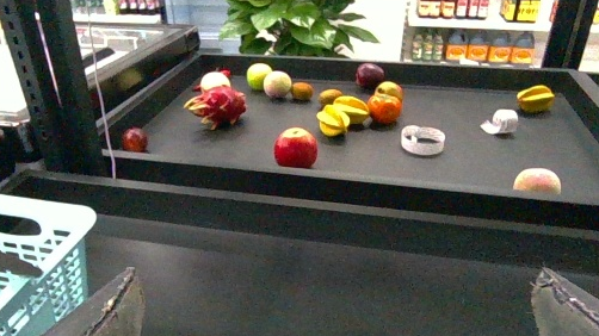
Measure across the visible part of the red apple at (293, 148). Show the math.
Actual span ≈ 9.5 cm
Endpoints: (273, 148), (317, 148)
Apparent span = 317 − 273 = 44 px
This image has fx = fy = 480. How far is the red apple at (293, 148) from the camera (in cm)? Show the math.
Depth = focal length × actual span / apparent span = 480 × 9.5 / 44 = 103.6 cm
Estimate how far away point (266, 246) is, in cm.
79.0
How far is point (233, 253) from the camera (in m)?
0.777
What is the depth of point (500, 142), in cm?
111.3
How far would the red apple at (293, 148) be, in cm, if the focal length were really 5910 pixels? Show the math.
Depth = focal length × actual span / apparent span = 5910 × 9.5 / 44 = 1276.0 cm
